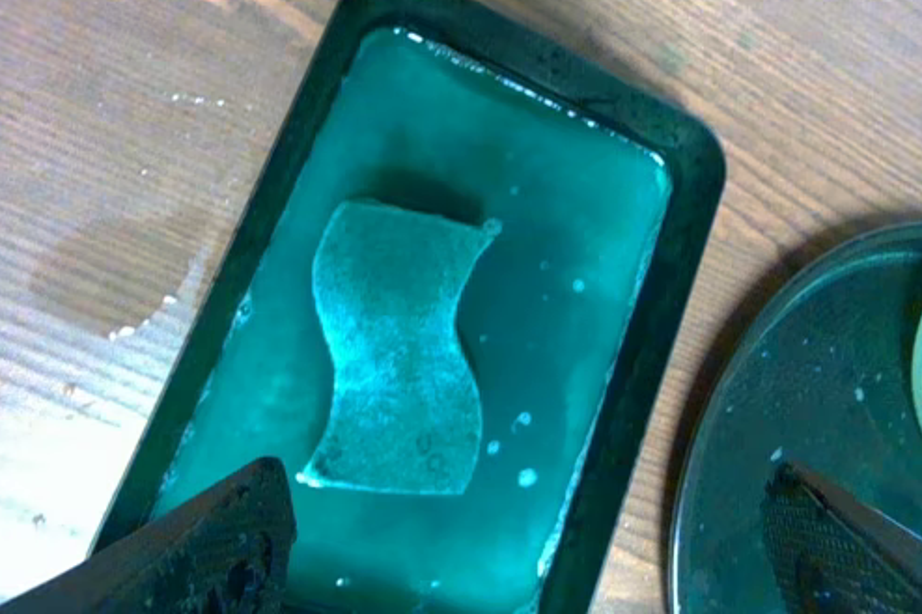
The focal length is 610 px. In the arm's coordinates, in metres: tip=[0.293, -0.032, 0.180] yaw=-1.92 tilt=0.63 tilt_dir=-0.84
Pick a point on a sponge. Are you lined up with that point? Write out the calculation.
Sponge: at (394, 372)
Going straight down, the gripper lands at: (398, 393)
Offset right in the picture ~ -0.002 m
Offset up in the picture ~ 0.009 m
Picture right, in the arm's axes = (cos(yaw), sin(yaw)) = (cos(-1.92), sin(-1.92)) = (-0.342, -0.940)
Picture up, in the arm's axes = (-sin(yaw), cos(yaw)) = (0.940, -0.342)
Move = offset right * picture right + offset up * picture up = -0.002 * (-0.342, -0.940) + 0.009 * (0.940, -0.342) = (0.009, -0.001) m
Target = tip + move = (0.293, -0.032) + (0.009, -0.001) = (0.302, -0.033) m
Distance to move = sqrt(0.009**2 + (-0.001)**2) = 0.009 m
Lined up (within 0.02 m)? 0.009 < 0.02, so yes
